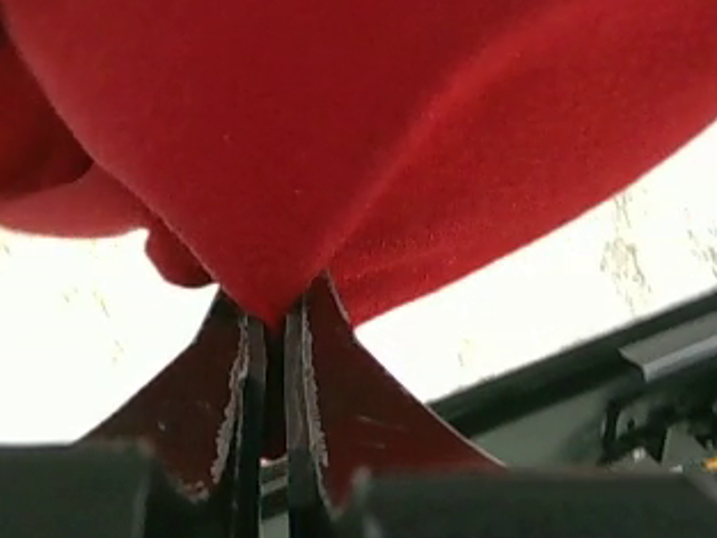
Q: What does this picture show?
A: A gripper's two fingers are closed on a piece of red cloth above a pale surface.
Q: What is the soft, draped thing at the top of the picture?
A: A piece of fabric
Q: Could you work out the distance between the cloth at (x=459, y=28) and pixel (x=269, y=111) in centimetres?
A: 3.2
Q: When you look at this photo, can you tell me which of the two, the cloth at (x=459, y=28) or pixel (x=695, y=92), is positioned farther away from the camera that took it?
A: pixel (x=695, y=92)
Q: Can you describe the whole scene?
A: A large red cloth fills the upper part of the view, and its lower tip is pinched between two gripper fingers. Behind it is a bright, pale surface with some worn or brownish marks. A dark edge and some dark equipment can be seen at the lower right.
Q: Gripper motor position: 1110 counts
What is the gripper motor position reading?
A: The gripper motor position is 1110 counts.
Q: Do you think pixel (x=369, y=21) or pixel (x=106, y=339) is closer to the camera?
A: pixel (x=369, y=21)
